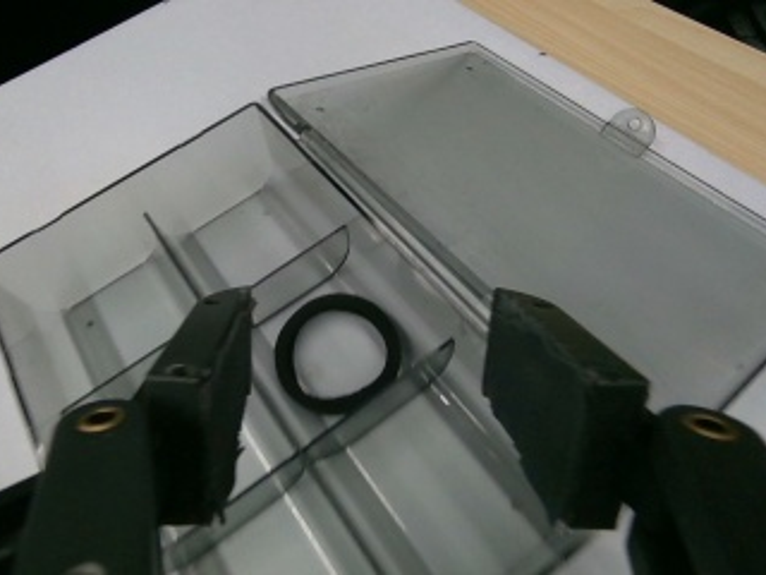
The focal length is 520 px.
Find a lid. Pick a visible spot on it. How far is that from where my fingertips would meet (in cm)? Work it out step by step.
Where the fingertips would meet: pixel (358, 317), depth ≈ 11.2 cm
Lid: pixel (525, 192), depth ≈ 21.8 cm
Ahead = object depth - fingertip depth = 21.8 - 11.2 = 10.6 cm
Right of the fingertips ≈ 7.8 cm
Down from the fingertips ≈ -4.6 cm
Distance = √(ahead² + right² + down²) = √(10.6² + 7.8² + (-4.6)²) = 13.9 cm
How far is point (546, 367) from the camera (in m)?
0.08
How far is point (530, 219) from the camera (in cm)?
21.2
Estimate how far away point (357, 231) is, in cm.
19.5
